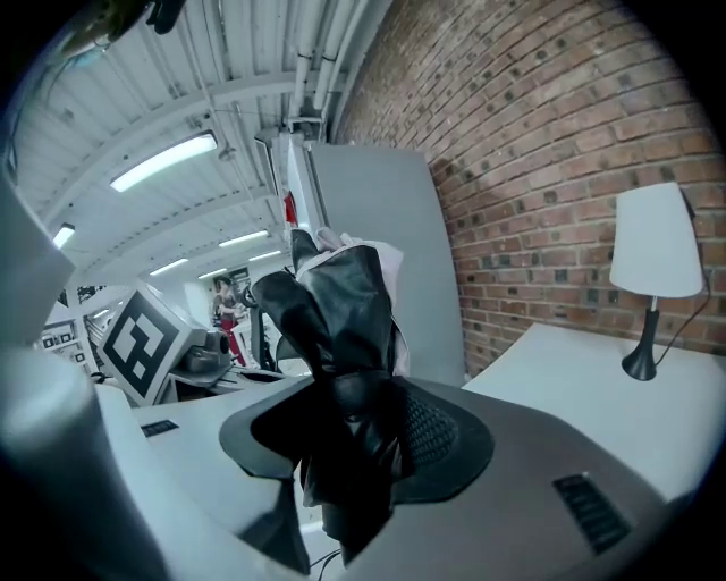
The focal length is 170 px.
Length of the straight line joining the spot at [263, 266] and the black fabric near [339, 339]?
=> Roughly 155.0 inches
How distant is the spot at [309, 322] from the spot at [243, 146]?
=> Roughly 101.3 inches
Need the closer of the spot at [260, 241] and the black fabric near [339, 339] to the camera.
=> The black fabric near [339, 339]
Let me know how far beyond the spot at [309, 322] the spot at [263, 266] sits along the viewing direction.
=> Roughly 130.7 inches
